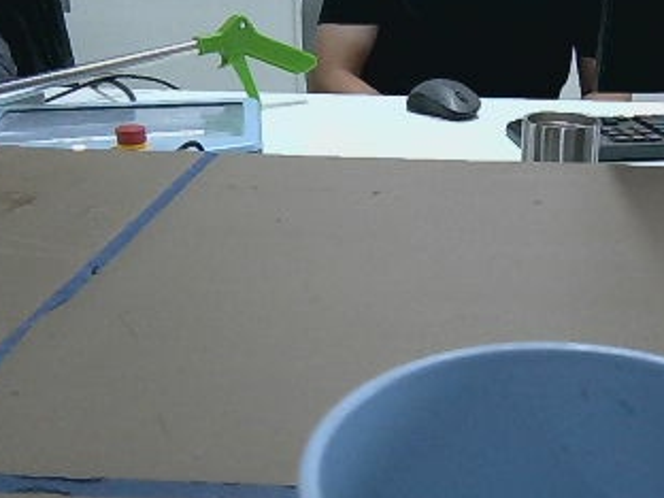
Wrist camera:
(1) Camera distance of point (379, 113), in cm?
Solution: 128.2 cm
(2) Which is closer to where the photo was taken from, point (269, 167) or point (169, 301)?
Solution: point (169, 301)
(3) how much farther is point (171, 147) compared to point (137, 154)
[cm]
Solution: 29.8 cm
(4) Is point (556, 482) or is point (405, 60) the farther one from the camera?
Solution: point (405, 60)
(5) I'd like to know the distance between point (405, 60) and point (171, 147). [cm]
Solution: 65.7 cm
